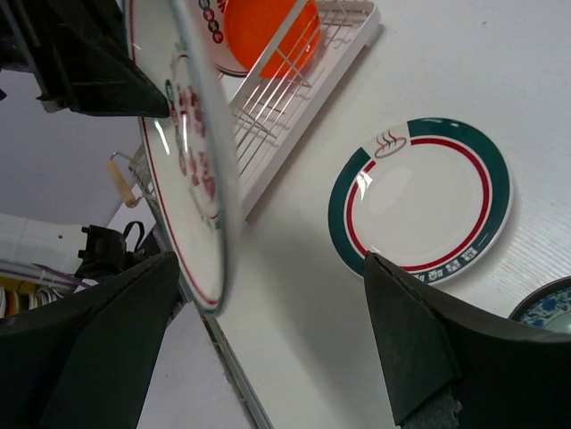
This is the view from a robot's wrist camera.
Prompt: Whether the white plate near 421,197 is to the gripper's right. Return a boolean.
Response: True

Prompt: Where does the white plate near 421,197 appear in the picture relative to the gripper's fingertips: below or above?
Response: Above

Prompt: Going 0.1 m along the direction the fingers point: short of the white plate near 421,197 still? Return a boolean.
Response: True

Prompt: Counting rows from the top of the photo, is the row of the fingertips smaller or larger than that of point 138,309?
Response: Smaller

